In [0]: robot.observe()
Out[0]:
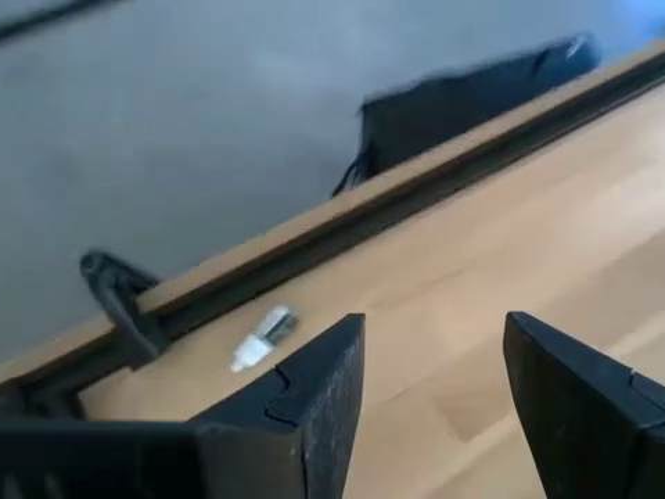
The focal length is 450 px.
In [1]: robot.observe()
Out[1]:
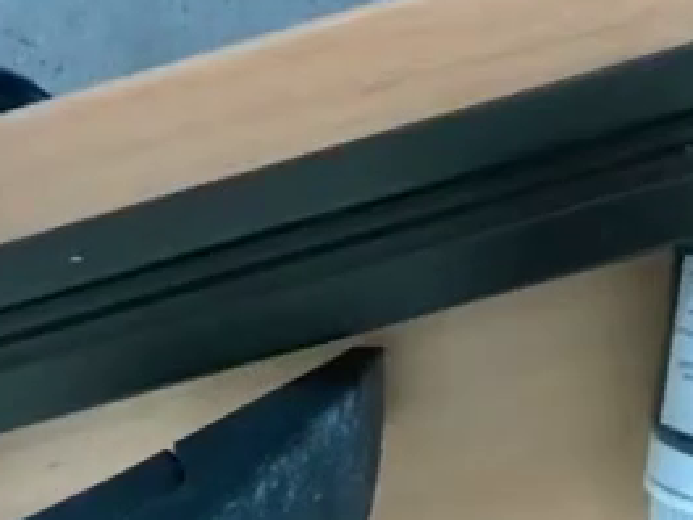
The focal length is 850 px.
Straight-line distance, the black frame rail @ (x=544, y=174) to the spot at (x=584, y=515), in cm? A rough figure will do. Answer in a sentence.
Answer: A straight line from the black frame rail @ (x=544, y=174) to the spot at (x=584, y=515) would be 4 cm long.
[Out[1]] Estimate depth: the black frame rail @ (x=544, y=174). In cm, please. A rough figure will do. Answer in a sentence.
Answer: From where the picture was taken, the black frame rail @ (x=544, y=174) is about 8 cm away.
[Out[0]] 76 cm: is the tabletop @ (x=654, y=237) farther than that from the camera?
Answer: no
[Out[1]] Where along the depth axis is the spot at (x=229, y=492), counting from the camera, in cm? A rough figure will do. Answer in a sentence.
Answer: The distance between the lens and the spot at (x=229, y=492) is 7 cm.
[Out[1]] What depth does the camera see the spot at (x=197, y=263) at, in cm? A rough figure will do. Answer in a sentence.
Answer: The distance between the lens and the spot at (x=197, y=263) is 9 cm.
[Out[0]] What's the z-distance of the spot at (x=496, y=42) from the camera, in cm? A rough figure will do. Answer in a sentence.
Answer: Measured from the camera, the spot at (x=496, y=42) is 126 cm away.
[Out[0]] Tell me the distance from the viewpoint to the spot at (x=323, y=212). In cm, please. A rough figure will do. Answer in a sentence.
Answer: Along the camera's viewing axis, the spot at (x=323, y=212) is 32 cm out.
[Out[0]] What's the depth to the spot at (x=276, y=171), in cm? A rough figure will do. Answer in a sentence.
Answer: The distance between the lens and the spot at (x=276, y=171) is 118 cm.
